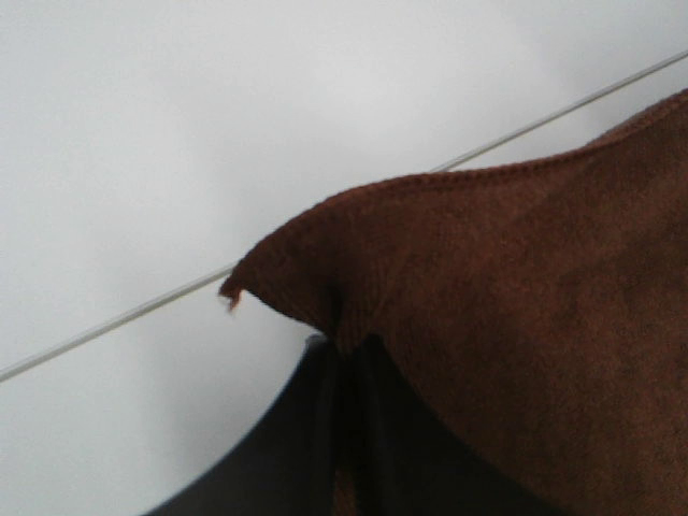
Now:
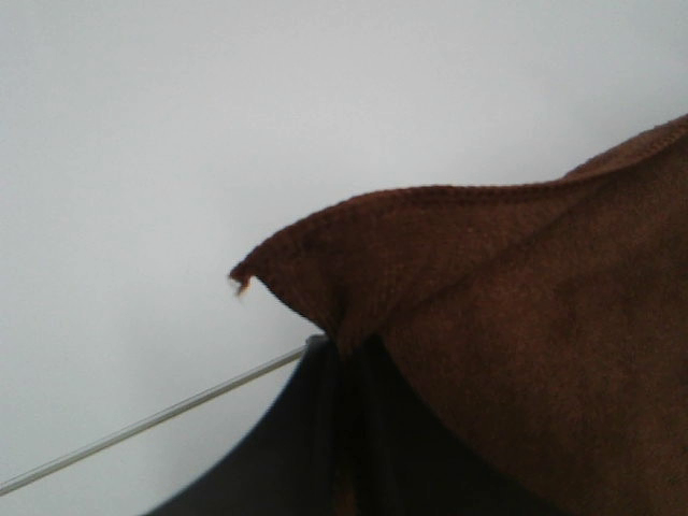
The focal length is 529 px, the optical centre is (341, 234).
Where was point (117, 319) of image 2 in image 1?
[84, 225]
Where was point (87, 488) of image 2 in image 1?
[69, 377]
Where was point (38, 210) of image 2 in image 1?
out of view
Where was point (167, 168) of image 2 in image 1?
[121, 72]
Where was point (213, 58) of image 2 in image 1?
out of view
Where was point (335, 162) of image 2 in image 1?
[295, 69]
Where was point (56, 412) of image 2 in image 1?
[31, 311]
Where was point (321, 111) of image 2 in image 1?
[280, 13]
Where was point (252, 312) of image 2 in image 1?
[216, 217]
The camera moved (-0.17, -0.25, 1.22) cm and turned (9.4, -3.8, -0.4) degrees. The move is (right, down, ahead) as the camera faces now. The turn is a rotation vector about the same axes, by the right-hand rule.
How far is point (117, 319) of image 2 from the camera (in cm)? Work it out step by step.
Same point in image 1: (84, 225)
Lens distortion: small
Without the rotation = (84, 225) rotated by (-9.4, 3.8, 0.4) degrees = (124, 310)
Parallax in y = 310 - 319 = -9 px, too small to triangulate
Estimated depth ≈ 25.6 cm
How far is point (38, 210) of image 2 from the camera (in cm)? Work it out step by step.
Same point in image 1: out of view, so can't triangulate
Estimated depth ≈ 30.2 cm
